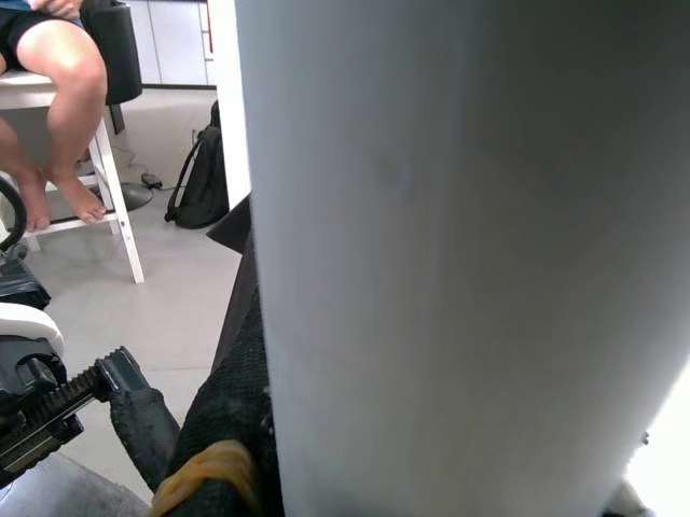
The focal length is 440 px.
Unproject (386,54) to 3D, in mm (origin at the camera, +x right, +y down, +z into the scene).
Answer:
(4, -19, 41)

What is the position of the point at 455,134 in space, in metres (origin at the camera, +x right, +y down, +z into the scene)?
(0.011, -0.012, 0.042)

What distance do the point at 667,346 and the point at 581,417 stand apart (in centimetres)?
1.4

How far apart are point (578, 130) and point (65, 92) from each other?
4.141ft

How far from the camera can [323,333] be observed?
0.055 meters

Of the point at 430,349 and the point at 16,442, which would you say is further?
the point at 16,442

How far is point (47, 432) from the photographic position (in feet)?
0.545

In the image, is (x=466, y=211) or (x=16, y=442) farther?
(x=16, y=442)

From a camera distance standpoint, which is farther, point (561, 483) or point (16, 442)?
point (16, 442)

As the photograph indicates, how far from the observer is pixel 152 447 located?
0.509 feet

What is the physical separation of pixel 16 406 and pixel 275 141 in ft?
0.557

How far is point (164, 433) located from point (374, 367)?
138mm

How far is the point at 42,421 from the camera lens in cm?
16.5

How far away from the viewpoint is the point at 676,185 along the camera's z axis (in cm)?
4.4

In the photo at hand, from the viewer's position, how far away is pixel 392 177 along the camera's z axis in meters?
0.045

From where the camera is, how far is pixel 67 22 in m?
1.049

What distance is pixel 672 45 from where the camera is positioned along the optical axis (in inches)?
1.53
